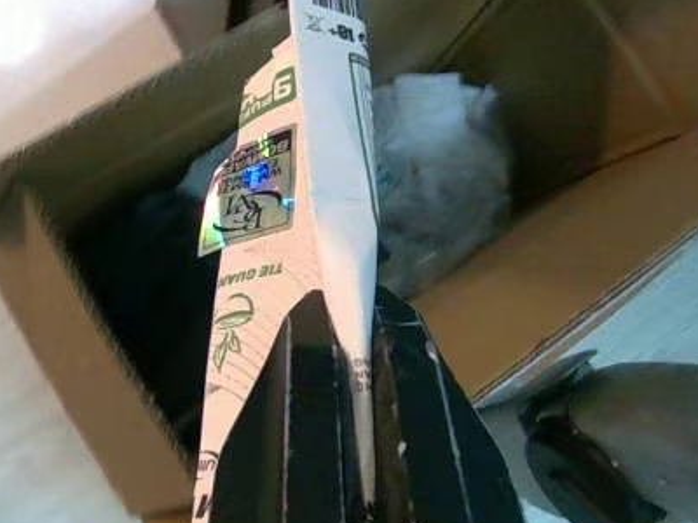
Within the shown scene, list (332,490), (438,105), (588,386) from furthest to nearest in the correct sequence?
(438,105)
(588,386)
(332,490)

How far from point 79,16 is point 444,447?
0.860 meters

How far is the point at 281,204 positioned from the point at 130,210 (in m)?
0.346

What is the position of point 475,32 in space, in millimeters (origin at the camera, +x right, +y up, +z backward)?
(107, 195, -609)

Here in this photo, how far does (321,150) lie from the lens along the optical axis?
10.6 centimetres

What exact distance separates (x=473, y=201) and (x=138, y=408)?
0.380 meters

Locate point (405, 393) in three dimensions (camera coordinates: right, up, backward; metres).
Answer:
(0.006, -0.014, -0.078)

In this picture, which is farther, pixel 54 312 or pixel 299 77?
pixel 54 312

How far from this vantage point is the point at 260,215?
0.137 m

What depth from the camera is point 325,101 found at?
0.370 ft

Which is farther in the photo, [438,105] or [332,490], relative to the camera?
[438,105]

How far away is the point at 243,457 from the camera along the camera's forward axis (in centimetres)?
7.3

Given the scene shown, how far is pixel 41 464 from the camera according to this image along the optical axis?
66.6cm

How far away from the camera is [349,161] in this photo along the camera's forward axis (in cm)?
10.8

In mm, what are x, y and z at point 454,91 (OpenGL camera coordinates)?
(93, 152, -639)

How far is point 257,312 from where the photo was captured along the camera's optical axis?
0.127 metres

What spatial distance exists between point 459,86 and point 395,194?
12.9 cm

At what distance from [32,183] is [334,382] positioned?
30.9 centimetres

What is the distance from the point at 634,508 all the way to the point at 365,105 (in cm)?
36.2

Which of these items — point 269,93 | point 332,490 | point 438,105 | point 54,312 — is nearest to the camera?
point 332,490

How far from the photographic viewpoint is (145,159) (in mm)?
403

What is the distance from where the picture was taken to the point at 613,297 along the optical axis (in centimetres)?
34.3

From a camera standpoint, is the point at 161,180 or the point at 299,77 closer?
the point at 299,77
